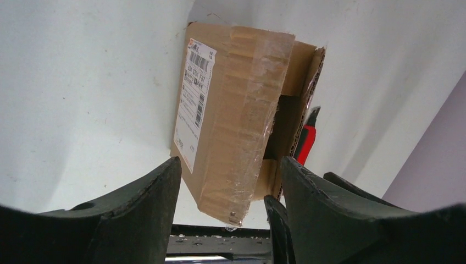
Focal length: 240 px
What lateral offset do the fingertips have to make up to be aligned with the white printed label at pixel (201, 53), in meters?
0.029 m left
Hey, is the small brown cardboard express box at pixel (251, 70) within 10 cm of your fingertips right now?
Yes
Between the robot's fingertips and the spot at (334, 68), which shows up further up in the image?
The spot at (334, 68)
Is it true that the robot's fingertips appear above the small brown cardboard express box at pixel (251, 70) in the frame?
No
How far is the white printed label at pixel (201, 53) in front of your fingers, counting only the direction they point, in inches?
Roughly 4.7 in
